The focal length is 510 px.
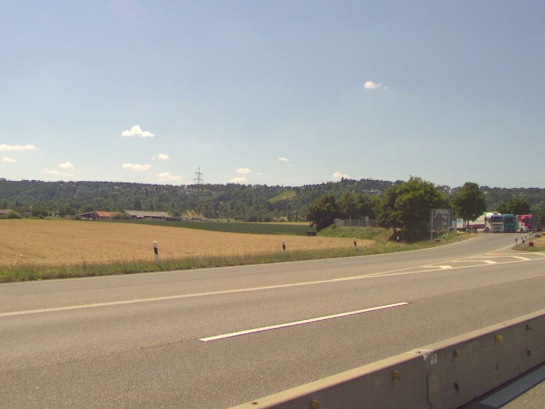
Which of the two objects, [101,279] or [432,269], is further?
[432,269]

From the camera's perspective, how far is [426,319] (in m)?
9.22

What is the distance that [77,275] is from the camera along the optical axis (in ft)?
51.0

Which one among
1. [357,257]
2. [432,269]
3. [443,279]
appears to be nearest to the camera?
[443,279]

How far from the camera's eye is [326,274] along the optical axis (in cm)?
1781

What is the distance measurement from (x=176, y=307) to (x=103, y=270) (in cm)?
786

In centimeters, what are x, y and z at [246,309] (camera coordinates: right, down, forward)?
(-50, 191, 978)

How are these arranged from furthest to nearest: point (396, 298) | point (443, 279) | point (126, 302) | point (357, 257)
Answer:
point (357, 257)
point (443, 279)
point (396, 298)
point (126, 302)

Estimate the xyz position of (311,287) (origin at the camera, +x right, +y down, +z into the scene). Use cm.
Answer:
(96, 209, 1370)

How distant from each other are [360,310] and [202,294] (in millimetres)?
3710

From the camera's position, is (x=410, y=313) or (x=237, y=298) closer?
(x=410, y=313)

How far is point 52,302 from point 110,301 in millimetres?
1182

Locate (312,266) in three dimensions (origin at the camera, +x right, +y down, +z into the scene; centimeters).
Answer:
(156, 243, 2162)

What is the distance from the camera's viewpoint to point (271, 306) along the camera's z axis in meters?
10.2

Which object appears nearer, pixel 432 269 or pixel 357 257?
pixel 432 269

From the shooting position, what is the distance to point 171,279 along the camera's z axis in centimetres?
1515

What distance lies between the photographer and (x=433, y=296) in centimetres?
1241

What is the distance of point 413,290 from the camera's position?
13.7 m

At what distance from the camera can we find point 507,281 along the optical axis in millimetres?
16511

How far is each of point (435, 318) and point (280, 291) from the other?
4128 millimetres

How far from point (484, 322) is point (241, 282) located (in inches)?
276

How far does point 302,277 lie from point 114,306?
7949 mm

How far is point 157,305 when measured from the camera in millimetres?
9906
